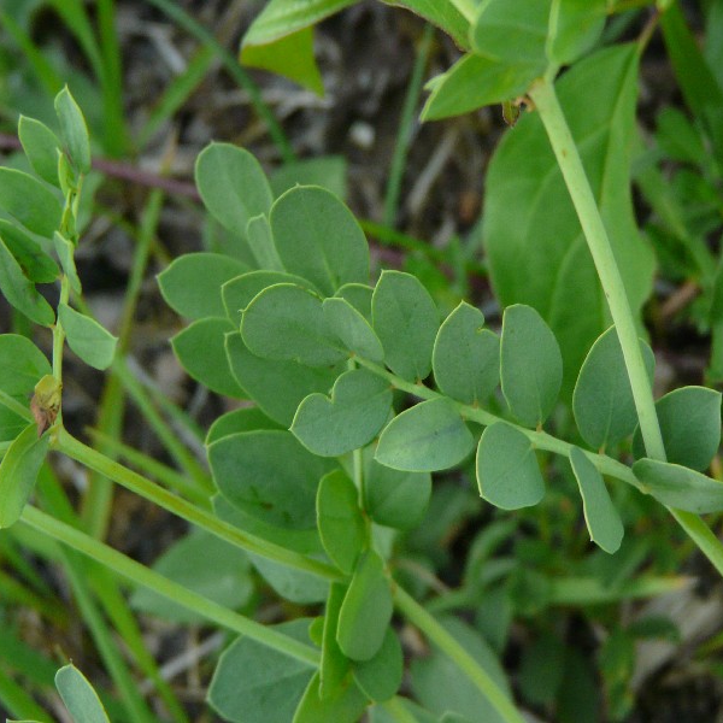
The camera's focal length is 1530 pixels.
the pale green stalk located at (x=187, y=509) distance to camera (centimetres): 22.9
